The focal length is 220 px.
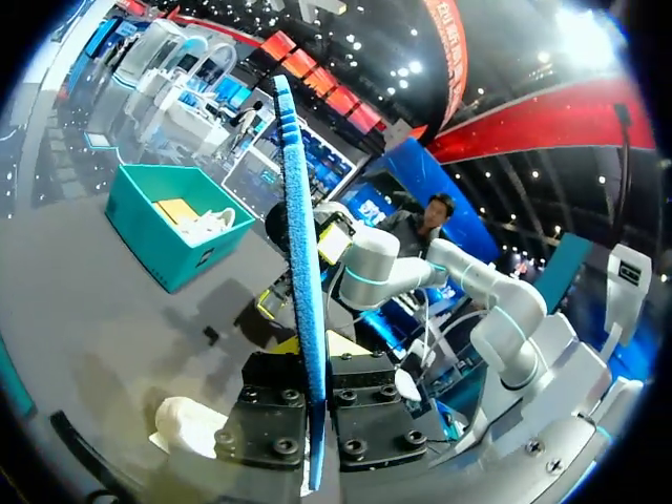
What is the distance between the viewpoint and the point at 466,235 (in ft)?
8.423

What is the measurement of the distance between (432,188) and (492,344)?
2439 millimetres

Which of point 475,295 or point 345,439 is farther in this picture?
point 475,295

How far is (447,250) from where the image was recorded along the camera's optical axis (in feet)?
2.079

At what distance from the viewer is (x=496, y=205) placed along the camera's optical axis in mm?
4837

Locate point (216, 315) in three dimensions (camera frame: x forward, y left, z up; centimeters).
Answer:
(45.8, 26.2, -14.9)

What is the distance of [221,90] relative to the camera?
4.832 meters

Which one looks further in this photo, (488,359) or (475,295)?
(475,295)

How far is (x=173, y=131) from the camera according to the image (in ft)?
10.595

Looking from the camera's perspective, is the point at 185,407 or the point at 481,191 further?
the point at 481,191

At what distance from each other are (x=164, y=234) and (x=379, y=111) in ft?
22.600

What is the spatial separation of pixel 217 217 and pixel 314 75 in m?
7.014

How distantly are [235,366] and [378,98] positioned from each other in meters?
6.817

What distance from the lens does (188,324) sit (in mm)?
372

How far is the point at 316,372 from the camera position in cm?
6.7

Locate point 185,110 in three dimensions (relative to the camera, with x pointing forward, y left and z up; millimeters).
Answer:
(3381, 3165, 3099)

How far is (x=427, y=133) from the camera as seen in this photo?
4.763m

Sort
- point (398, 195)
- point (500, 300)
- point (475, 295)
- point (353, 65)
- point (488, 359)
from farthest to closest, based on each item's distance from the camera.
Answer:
point (353, 65)
point (398, 195)
point (475, 295)
point (500, 300)
point (488, 359)

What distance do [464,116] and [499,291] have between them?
5.291 meters

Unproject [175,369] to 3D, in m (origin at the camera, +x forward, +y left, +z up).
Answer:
(0.276, 0.265, -0.203)

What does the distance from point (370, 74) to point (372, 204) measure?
4668 mm

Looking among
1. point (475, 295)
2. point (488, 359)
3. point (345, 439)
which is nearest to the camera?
point (345, 439)

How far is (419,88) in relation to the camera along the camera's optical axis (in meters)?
3.811
